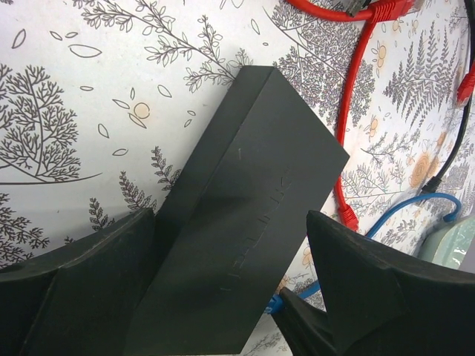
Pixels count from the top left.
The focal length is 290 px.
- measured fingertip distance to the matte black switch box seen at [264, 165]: 33 mm
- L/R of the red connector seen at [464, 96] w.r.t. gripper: Right
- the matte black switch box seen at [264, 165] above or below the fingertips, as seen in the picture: Above
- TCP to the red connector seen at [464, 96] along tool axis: 216 mm
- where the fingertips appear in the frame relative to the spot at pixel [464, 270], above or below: Above
